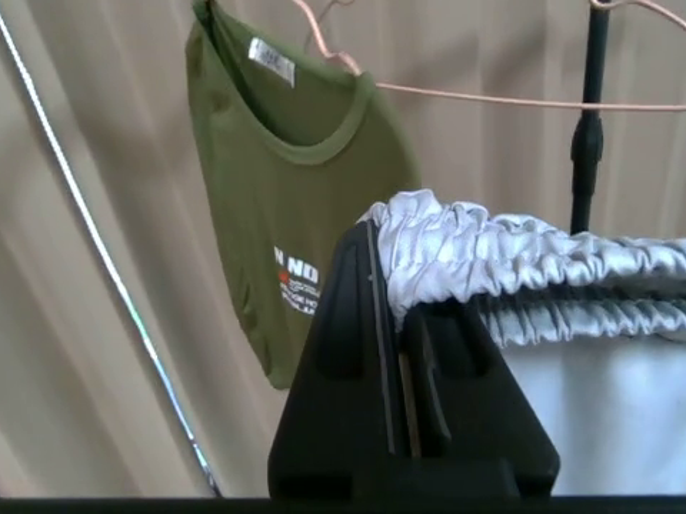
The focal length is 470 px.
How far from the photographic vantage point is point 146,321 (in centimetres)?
64.4

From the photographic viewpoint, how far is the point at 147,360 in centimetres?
66.5

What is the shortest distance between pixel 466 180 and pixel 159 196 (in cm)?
46.2

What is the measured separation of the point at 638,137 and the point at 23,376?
3.501 feet

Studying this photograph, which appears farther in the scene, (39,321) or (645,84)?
(645,84)

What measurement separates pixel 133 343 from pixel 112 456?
0.212 m

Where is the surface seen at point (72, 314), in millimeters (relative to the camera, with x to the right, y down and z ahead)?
(-350, 75, 603)

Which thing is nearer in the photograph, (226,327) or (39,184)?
(39,184)

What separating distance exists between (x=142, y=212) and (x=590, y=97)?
53.5 cm

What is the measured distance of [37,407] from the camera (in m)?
0.652

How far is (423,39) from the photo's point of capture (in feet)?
2.065

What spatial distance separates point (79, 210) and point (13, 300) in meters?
0.147

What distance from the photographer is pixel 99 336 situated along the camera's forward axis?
2.058 feet

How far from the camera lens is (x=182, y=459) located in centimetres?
76.1

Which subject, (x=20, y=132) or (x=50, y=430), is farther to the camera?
(x=50, y=430)

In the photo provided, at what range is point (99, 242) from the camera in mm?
576

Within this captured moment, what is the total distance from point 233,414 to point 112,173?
1.413 ft

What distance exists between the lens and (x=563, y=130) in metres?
0.781

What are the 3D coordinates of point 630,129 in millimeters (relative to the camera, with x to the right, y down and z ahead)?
(521, -232, 829)

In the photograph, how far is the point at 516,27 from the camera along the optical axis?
26.42 inches

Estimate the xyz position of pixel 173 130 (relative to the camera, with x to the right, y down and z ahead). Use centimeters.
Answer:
(-20.4, -15.3, 56.4)
